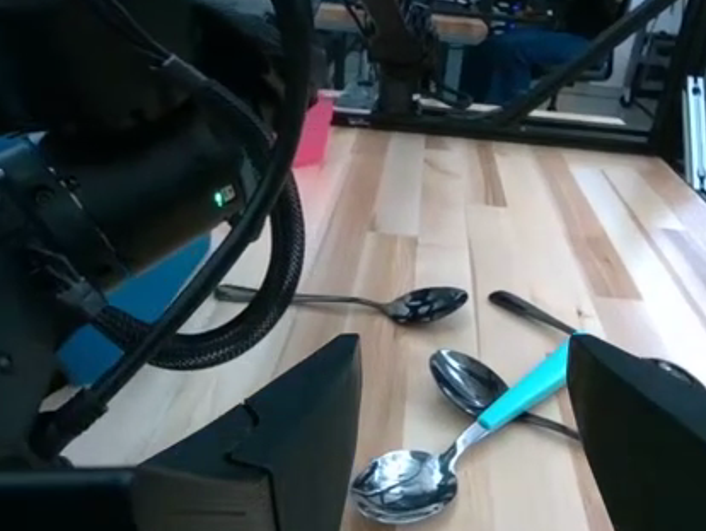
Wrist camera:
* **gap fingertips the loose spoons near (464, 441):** 18 centimeters
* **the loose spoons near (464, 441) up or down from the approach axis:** down
